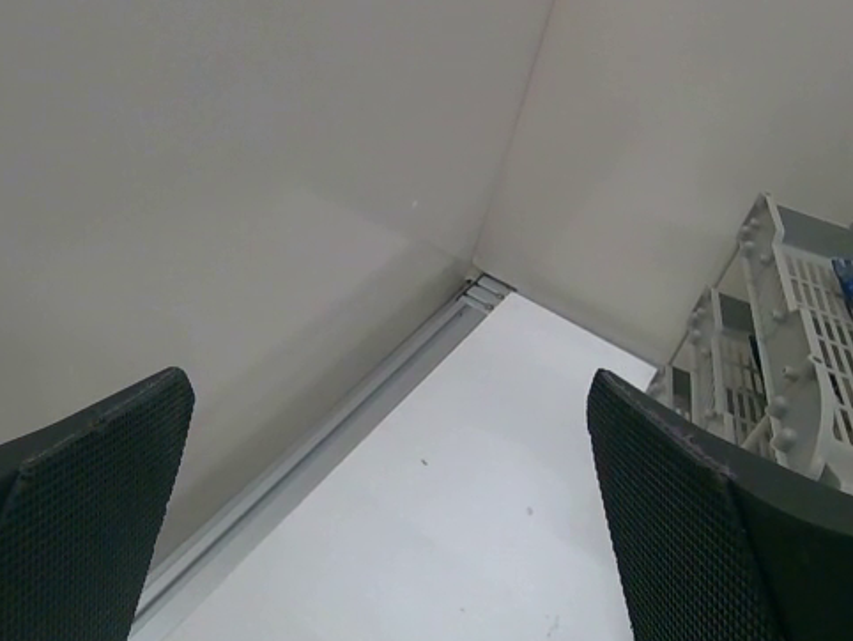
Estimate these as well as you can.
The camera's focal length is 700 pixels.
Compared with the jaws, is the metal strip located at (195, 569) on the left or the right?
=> Left
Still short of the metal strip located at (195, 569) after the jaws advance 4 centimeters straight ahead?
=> Yes
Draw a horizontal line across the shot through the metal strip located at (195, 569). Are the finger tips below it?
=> No
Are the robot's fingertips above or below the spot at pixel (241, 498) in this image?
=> Above
